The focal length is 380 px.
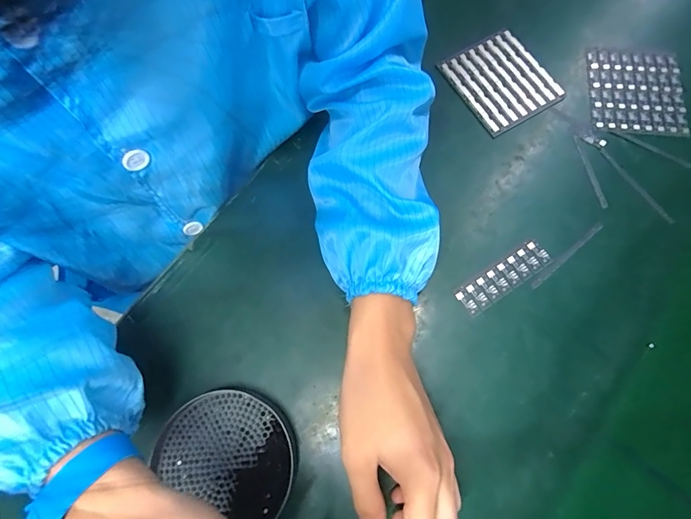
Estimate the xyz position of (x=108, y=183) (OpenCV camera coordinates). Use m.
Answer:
(-0.193, -0.063, 0.318)

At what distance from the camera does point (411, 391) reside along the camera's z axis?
0.28 m

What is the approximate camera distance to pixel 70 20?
21.3 cm

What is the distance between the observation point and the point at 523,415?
32.3 cm

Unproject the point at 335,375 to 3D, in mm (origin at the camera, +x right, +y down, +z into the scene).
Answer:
(-8, 102, 345)

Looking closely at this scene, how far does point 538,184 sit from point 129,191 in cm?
38.6

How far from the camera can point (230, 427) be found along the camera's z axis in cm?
33.5

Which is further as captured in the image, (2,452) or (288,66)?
(288,66)

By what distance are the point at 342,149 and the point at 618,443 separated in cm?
33.0

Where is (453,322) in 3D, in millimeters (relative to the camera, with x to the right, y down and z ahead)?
(99, 57, 346)

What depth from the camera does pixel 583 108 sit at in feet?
1.29

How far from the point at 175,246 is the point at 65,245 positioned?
0.11 metres

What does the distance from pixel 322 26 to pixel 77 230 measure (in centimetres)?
27.3

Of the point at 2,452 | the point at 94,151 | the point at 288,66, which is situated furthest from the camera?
the point at 288,66

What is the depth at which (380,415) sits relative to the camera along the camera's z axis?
0.872 feet

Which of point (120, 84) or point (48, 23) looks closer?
point (48, 23)

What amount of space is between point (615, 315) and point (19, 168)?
497 mm

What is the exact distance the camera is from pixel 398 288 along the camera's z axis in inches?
11.33

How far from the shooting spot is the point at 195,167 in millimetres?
329

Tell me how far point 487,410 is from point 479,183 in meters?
0.21

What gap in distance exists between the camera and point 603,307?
1.121 ft

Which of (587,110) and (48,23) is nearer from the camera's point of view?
(48,23)

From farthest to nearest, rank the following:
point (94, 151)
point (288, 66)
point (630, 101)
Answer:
point (630, 101), point (288, 66), point (94, 151)
